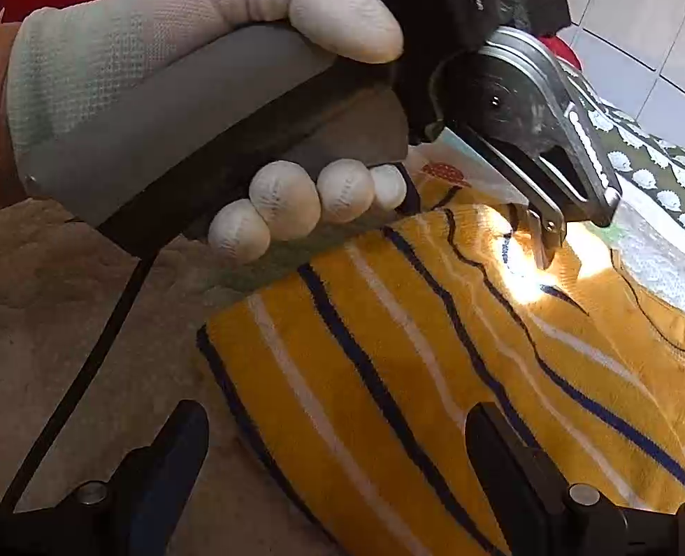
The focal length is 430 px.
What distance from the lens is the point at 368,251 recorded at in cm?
15.9

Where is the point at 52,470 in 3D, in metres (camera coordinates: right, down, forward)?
(-0.093, 0.061, 0.104)

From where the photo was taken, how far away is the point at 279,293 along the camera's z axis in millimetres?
143

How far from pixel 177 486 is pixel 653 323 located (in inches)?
12.88

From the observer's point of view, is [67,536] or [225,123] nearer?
[67,536]

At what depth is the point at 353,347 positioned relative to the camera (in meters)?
0.14

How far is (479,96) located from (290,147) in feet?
0.22

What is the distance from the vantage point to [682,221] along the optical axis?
19.30 inches

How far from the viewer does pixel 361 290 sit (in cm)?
14.9

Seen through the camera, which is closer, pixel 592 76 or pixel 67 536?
pixel 67 536

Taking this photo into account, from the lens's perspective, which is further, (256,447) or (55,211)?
(55,211)

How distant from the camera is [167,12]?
0.295 feet

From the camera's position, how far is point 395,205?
13.6cm

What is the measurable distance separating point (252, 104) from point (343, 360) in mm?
82

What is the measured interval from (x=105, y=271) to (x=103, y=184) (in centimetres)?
10.2

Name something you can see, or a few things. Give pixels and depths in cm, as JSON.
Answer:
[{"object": "sweater", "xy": [449, 389], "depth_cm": 14.0}]

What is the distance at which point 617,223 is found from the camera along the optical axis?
1.210 feet

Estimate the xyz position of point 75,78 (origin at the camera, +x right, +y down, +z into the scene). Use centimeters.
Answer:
(-6.9, -5.3, 8.8)
